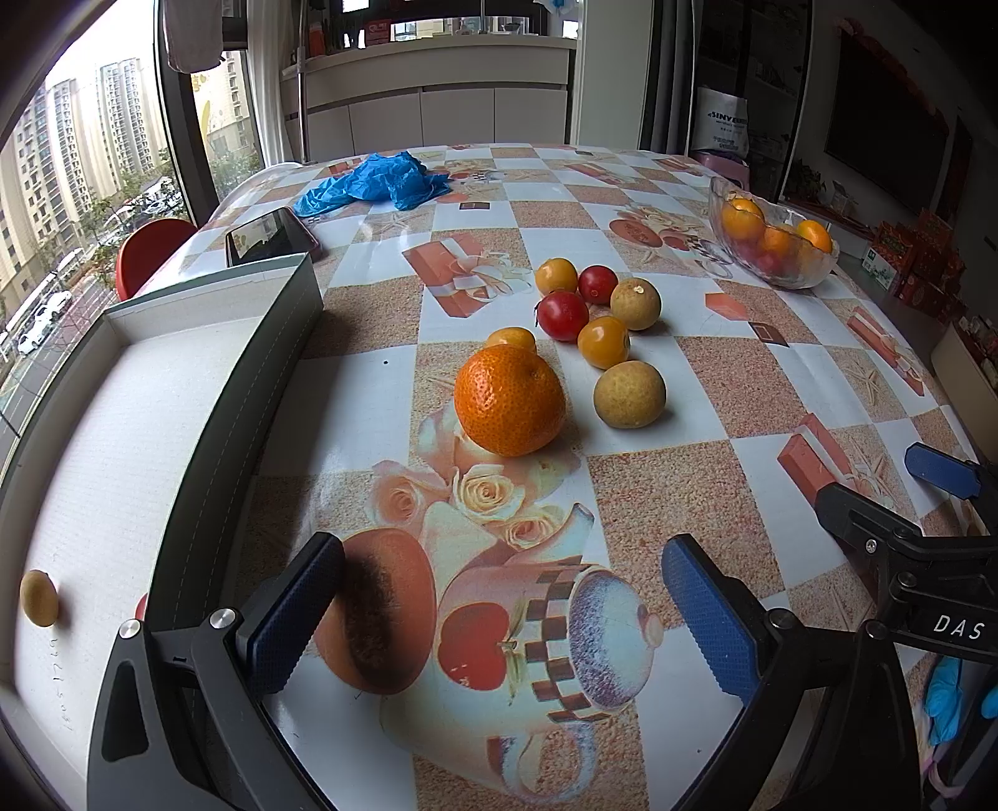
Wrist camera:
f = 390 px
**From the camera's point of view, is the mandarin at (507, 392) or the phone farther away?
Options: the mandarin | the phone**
the phone

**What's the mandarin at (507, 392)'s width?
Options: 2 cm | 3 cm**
3 cm

